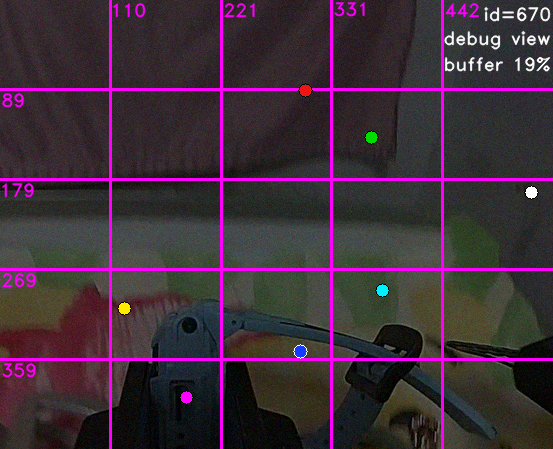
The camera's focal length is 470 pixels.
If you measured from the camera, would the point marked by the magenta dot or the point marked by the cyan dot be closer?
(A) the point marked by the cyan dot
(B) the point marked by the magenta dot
B
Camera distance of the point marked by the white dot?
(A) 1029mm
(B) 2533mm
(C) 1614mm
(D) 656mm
A
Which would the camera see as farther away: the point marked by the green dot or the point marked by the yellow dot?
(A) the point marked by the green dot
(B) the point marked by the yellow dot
A
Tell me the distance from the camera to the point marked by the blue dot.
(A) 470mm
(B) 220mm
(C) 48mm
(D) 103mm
B
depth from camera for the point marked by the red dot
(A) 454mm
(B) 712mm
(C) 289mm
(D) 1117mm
D
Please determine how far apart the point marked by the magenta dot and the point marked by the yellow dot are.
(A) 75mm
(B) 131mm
B
